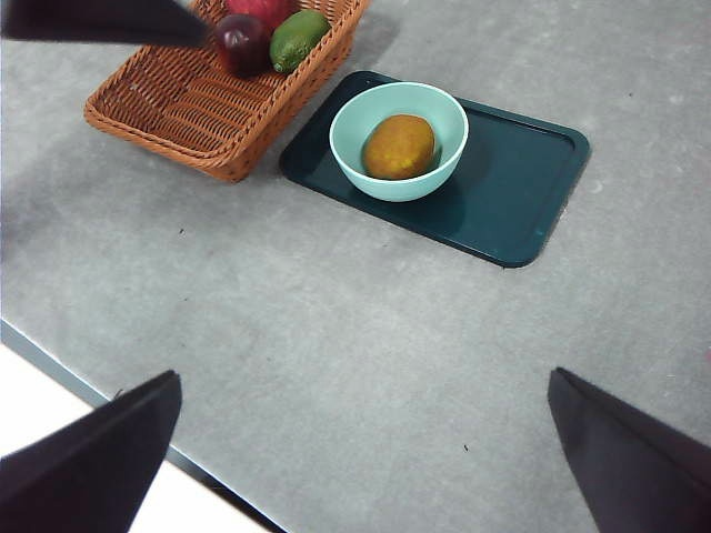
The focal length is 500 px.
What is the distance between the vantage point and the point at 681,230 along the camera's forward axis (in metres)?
0.416

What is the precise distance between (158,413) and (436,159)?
0.392 metres

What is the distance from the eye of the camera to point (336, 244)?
17.81 inches

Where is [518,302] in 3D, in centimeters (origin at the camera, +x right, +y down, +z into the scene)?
(12.3, 3.0, 40.2)

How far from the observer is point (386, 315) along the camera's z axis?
40.9cm

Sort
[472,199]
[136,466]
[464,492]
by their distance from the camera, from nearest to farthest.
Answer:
[136,466] → [464,492] → [472,199]

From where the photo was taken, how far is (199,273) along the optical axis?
0.454 metres

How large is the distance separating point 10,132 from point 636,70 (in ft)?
2.299

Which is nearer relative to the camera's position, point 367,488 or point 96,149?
point 367,488

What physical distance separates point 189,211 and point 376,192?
0.630 ft

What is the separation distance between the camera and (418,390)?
37.5 centimetres

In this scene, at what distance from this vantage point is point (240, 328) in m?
0.420

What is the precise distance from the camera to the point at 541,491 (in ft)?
1.086

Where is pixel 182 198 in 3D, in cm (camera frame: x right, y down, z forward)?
(-18.2, -6.7, 50.3)

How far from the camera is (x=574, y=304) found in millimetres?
394

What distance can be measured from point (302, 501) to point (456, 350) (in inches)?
6.08

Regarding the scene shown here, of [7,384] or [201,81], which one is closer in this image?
[7,384]
